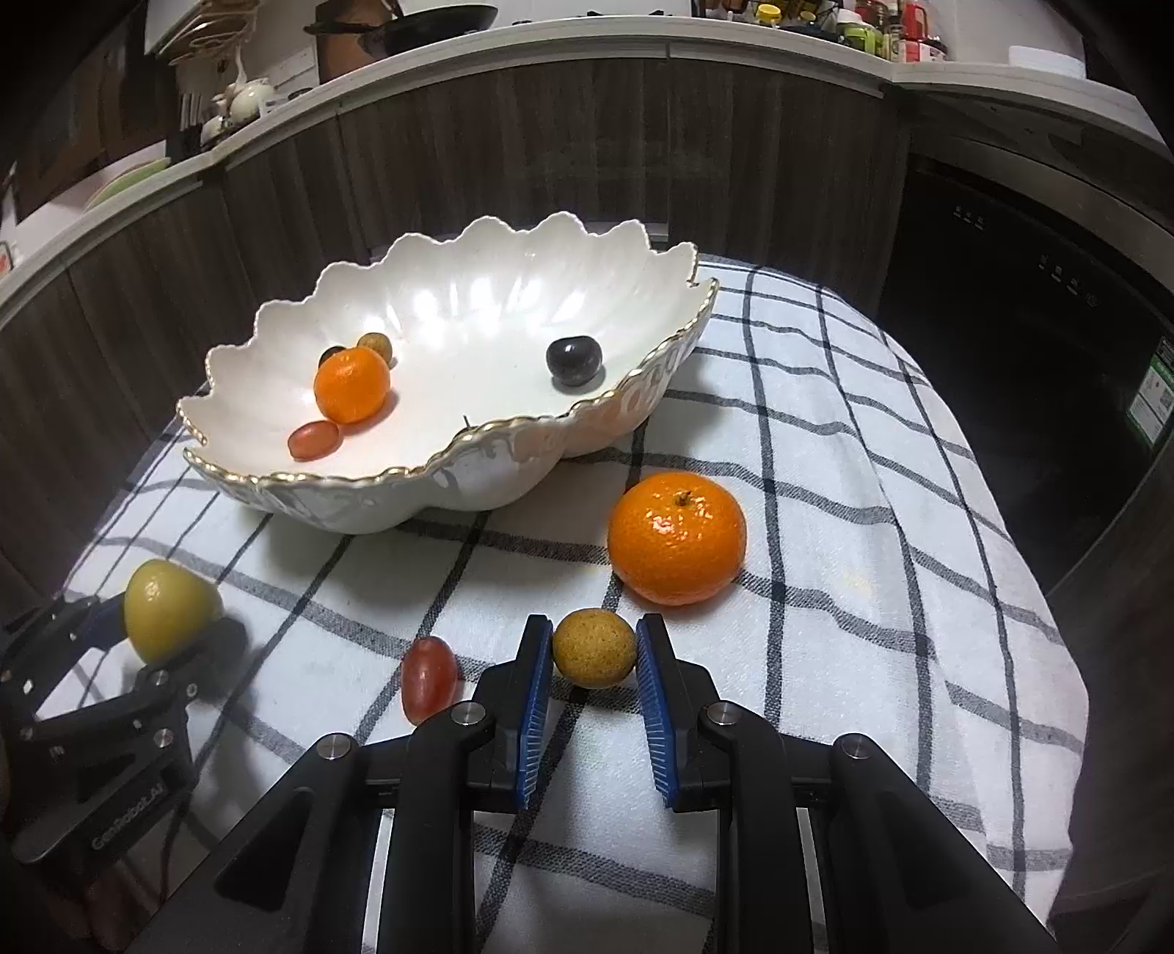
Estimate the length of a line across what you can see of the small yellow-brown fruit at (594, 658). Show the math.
True size ≈ 2.1 cm
Edges: (594, 607), (594, 690)
Size in the image = 690 - 607 = 83 px
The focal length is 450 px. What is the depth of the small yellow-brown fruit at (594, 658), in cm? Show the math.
Distance from the camera = focal length · true size / size in the image = 450 · 2.1 / 83 = 11.4 cm
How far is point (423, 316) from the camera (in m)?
0.29
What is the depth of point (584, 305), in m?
0.27
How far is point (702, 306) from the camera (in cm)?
16.8
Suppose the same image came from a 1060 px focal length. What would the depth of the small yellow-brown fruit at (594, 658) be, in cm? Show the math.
Distance from the camera = focal length · true size / size in the image = 1060 · 2.1 / 83 = 26.8 cm
